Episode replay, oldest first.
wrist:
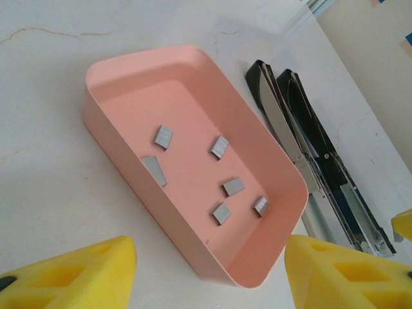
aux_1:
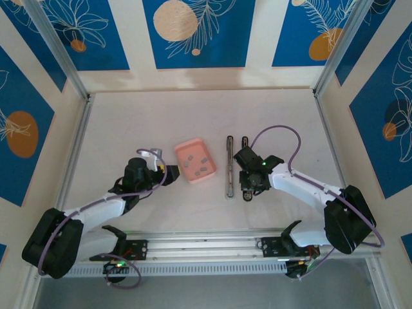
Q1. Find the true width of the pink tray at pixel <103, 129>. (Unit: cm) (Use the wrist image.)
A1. That'd be about 18.0 centimeters.

